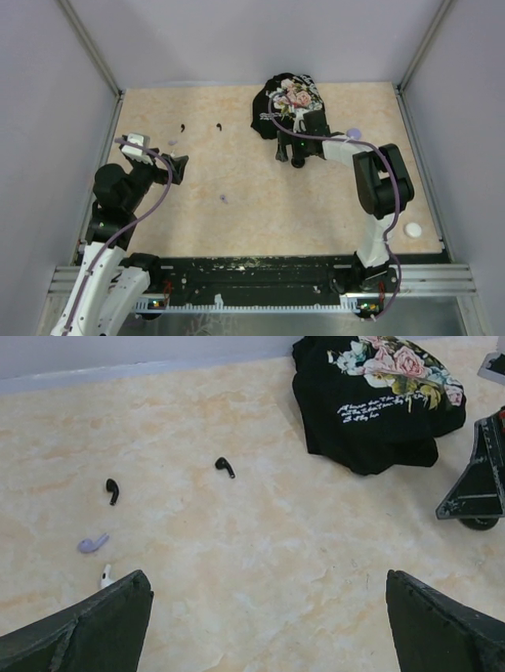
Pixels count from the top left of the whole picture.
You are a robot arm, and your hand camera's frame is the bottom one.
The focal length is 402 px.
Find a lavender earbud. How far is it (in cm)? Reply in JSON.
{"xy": [92, 543], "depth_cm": 43.2}
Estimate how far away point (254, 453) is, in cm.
53.5
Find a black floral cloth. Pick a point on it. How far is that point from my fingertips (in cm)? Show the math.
Where the fingertips would meet: at (268, 582), depth ≈ 14.9 cm
Black floral cloth: at (375, 390), depth ≈ 52.3 cm
Forward = object depth - fingertip depth = 52.3 - 14.9 = 37.4 cm
Right of the fingertips ≈ 14.2 cm
Down from the fingertips ≈ -20.2 cm
Straight-line distance = √(forward² + right² + down²) = √(37.4² + 14.2² + (-20.2)²) = 44.8 cm
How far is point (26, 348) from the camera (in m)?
0.538
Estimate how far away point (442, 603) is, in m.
0.108
